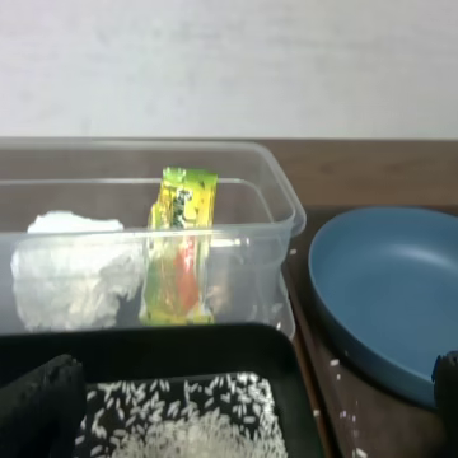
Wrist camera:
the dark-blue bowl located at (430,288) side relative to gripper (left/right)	right
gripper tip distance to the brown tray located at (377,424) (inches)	7.8
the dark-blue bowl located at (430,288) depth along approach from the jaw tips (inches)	9.2
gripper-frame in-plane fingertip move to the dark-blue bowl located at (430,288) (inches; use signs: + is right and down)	[6.0, 5.3]
